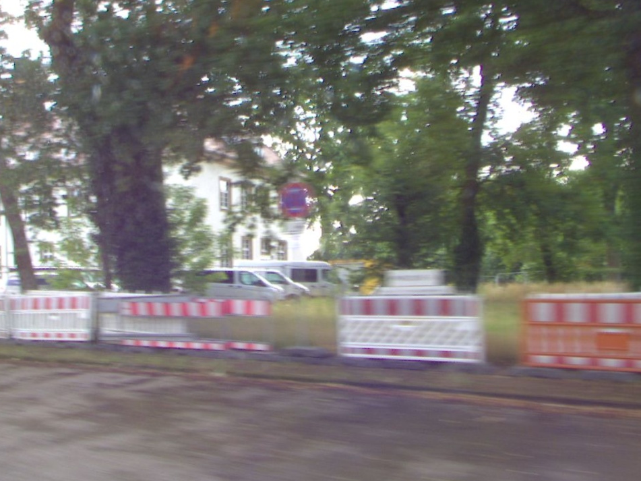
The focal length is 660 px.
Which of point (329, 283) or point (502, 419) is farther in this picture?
point (329, 283)

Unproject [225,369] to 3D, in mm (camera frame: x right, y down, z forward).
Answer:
(-1487, 1937, 10189)

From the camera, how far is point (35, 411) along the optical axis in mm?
7492

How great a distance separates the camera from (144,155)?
17.0m

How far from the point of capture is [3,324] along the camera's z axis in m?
14.4

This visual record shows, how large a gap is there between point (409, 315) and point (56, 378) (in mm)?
5580

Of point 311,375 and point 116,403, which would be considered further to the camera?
point 311,375

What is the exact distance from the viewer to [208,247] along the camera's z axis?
83.2 feet

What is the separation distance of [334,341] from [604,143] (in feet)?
83.3

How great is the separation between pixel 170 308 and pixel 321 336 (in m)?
2.88

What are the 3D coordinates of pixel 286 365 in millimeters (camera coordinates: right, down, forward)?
(-546, 1932, 10546)

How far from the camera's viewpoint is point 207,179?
141 ft

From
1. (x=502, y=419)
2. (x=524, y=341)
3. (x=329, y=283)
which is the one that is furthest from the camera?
(x=329, y=283)

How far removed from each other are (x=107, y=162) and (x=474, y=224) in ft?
72.4

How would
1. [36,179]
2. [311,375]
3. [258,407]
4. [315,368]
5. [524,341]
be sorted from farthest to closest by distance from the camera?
[36,179] > [524,341] > [315,368] > [311,375] > [258,407]

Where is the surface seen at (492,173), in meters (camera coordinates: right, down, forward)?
(8.27, -3.10, 34.56)

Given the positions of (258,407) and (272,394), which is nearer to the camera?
(258,407)

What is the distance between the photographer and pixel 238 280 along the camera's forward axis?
29.6 metres

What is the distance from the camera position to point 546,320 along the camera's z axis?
31.2 feet

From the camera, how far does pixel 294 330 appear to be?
13.4m

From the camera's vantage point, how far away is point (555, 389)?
28.5 feet

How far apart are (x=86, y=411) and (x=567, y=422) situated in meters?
5.35

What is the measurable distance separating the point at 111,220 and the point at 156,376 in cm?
745
